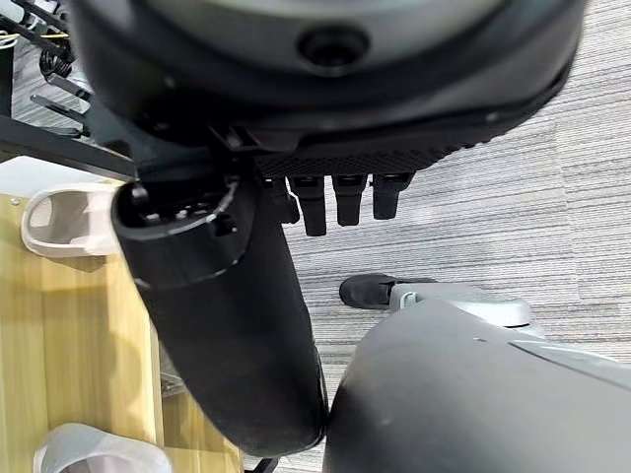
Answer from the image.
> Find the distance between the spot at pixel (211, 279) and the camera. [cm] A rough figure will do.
Somewhere near 6 centimetres.
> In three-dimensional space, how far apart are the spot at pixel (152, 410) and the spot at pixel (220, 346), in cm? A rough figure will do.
About 41 centimetres, straight-line.
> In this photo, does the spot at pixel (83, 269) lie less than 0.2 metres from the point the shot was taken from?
No.
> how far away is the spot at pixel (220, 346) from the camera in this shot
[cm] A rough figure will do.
6 centimetres from the camera.
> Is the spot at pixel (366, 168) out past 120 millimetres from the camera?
No.
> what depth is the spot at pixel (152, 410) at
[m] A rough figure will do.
Close to 0.37 metres.
